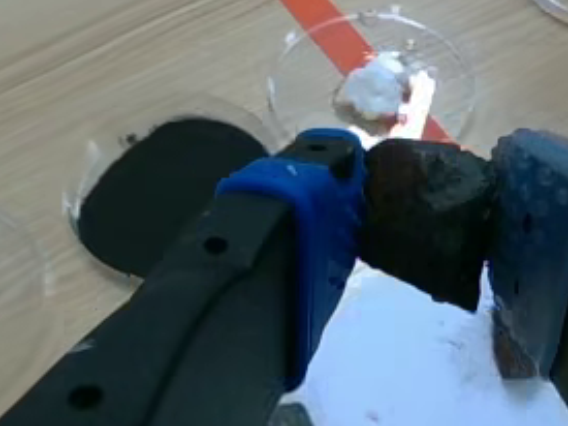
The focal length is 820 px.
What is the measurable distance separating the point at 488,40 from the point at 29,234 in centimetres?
21.7

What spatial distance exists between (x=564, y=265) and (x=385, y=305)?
187 millimetres

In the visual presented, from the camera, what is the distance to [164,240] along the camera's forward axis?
31.9 cm

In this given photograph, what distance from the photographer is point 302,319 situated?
4.89 inches

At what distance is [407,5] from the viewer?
381mm

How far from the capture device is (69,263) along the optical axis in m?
0.32

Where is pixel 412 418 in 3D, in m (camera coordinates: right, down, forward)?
(0.044, 0.070, 0.281)

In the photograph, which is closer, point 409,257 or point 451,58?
point 409,257

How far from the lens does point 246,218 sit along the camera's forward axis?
0.11m

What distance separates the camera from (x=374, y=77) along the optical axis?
1.123ft

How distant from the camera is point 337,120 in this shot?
0.35m

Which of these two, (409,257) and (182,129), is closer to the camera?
(409,257)

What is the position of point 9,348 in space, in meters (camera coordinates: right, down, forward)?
(-0.099, 0.049, 0.305)

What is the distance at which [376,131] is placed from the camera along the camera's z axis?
34.2cm

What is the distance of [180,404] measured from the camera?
0.08 meters

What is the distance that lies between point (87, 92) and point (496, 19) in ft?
0.63

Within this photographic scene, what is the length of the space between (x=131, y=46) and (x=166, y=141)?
6.1 cm

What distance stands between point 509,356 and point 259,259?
0.20 metres

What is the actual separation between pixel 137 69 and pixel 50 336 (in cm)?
12.8

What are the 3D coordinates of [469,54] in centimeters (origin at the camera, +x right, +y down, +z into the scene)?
(8.5, -7.2, 36.3)
